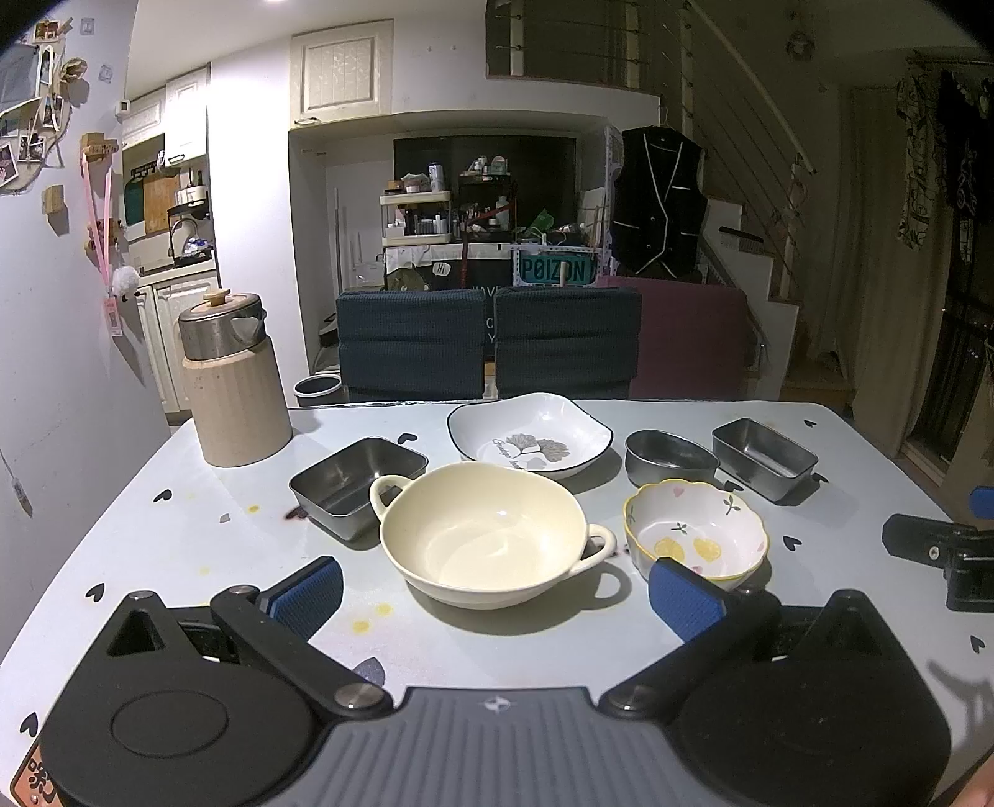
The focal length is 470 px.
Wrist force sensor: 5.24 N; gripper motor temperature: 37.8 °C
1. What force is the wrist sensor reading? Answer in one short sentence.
The wrist force sensor reads 5.24 N.
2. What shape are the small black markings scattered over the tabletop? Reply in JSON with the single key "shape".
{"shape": "heart"}
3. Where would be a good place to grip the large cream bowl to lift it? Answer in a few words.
By its side handles
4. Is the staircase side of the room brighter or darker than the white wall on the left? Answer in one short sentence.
The staircase side is darker than the white wall on the left.
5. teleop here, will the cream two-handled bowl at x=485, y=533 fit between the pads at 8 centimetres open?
No
